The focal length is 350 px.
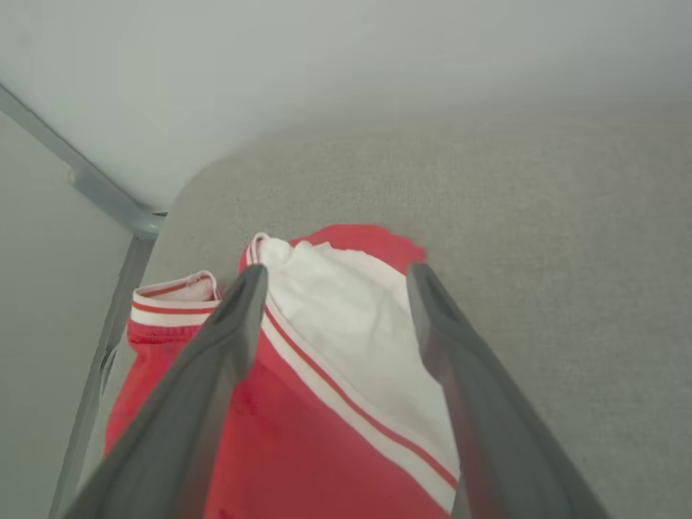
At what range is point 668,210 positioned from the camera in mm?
228

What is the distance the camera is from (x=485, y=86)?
422 millimetres

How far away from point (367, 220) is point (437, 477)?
0.573 feet

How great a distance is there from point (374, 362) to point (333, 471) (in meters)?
0.050

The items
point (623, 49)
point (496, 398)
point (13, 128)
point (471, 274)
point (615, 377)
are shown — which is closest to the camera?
point (496, 398)

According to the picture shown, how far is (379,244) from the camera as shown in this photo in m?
0.222

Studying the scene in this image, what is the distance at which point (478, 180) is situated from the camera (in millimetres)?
274

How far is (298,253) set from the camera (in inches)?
6.96

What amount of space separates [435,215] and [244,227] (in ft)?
0.519

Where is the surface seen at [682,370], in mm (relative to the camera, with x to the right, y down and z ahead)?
(182, 60, 182)

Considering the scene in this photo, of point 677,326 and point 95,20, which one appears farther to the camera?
point 95,20

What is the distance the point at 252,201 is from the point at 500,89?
0.336m

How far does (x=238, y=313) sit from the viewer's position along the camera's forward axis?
8.3 cm

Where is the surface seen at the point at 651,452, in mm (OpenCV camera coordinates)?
(153, 97, 169)

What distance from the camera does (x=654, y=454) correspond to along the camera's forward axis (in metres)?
0.169

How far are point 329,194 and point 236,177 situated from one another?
10.6 centimetres

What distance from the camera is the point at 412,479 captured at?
0.156m

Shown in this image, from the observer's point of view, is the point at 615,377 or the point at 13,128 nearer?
the point at 615,377

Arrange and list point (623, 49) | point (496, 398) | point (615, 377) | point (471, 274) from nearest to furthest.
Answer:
point (496, 398), point (615, 377), point (471, 274), point (623, 49)

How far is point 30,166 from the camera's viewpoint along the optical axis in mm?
513

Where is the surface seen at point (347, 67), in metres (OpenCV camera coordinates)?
(0.002, -0.235, 0.421)

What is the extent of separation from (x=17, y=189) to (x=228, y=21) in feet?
1.314

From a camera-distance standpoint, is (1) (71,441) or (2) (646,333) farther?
(1) (71,441)
